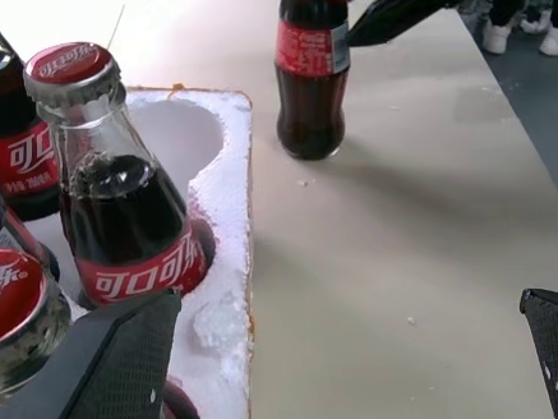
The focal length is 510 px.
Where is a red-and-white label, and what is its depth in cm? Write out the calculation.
Location: (307, 53)
Edges: (277, 48), (348, 50)
Apparent size = sqrt((348 - 277)^2 + (50 - 48)^2) = 71 px
Real size ≈ 4.8 cm
Depth = focal length * real size / apparent size = 510 * 4.8 / 71 = 34.5 cm
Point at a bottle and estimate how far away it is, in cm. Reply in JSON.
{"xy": [0, 136], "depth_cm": 23.1}
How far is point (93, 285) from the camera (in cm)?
19.1
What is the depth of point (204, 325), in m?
0.187
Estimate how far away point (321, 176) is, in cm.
38.5
